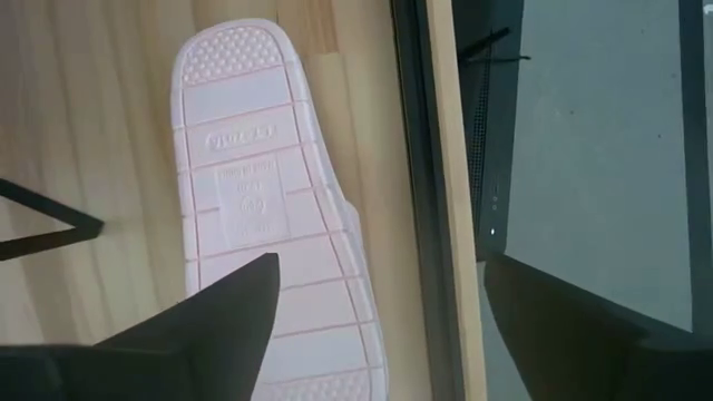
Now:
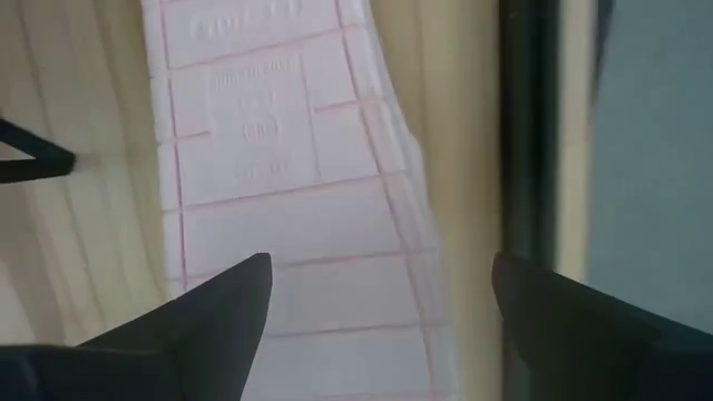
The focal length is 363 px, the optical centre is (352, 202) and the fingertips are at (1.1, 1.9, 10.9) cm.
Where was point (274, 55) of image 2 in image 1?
[260, 159]
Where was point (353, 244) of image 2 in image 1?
[312, 276]
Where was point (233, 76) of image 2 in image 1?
[233, 172]
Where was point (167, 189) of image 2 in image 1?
[190, 246]
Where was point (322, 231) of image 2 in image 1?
[292, 268]
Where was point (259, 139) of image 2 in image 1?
[250, 212]
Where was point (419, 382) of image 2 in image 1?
[357, 361]
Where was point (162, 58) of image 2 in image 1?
[186, 161]
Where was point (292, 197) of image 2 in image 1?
[271, 248]
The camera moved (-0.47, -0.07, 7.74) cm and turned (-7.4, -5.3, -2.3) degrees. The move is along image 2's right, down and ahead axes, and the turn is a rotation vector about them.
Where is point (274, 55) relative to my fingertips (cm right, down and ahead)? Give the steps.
In image 1: (260, 159)
Lens distortion: small
Without the rotation = (260, 159) rotated by (7.4, 5.3, 2.3) degrees = (296, 109)
Disparity in y = 109 - 55 = 54 px
Pixels from centre = 109 - 202 = -93 px
Depth = (focal length * move down - pixels from centre * move ahead) / disparity = (363 * (-0.07) - (-93) * 7.74) / 54 = (-25.41 - (-719.82)) / 54 = 694.41 / 54 = 12.9 cm
Right of the camera = (x - centre x) * depth / focal length = (274 - 352) * 12.9 / 363 = -2.8 cm
Down from the camera = (y - centre y) * depth / focal length = (55 - 202) * 12.9 / 363 = -5.2 cm
Offset = (right, down, depth) - fingertips = (-2.8, -5.2, 12.9) - (1.1, 1.9, 10.9) = (-3.9, -7.1, 2.0) cm
Between the fingers? no
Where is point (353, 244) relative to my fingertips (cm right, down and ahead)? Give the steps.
In image 1: (312, 276)
Lens distortion: small
Without the rotation = (312, 276) rotated by (7.4, 5.3, 2.3) degrees = (344, 227)
Disparity in y = 227 - 244 = -17 px
Pixels from centre = 227 - 202 = 25 px
Depth = (focal length * move down - pixels from centre * move ahead) / disparity = (363 * (-0.07) - 25 * 7.74) / (-17) = (-25.41 - 193.5) / (-17) = -218.91 / (-17) = 12.9 cm
Right of the camera = (x - centre x) * depth / focal length = (353 - 352) * 12.9 / 363 = 0.0 cm
Down from the camera = (y - centre y) * depth / focal length = (244 - 202) * 12.9 / 363 = 1.5 cm
Offset = (right, down, depth) - fingertips = (0.0, 1.5, 12.9) - (1.1, 1.9, 10.9) = (-1.1, -0.4, 2.0) cm
Between the fingers? no
